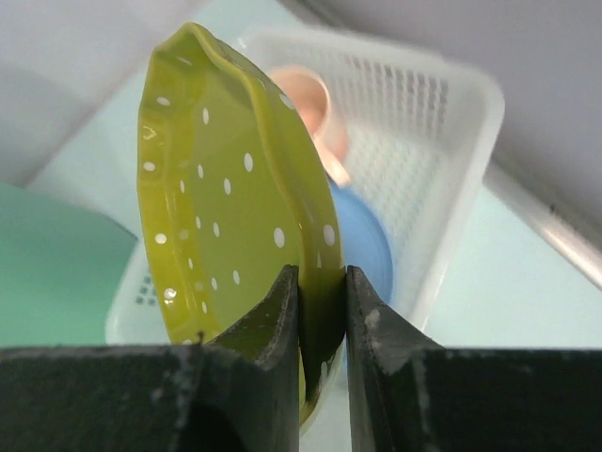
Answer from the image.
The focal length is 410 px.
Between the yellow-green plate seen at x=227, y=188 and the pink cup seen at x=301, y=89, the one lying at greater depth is the pink cup.
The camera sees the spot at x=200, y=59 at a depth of 7.4 in.
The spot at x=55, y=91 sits 21.5 in from the camera.
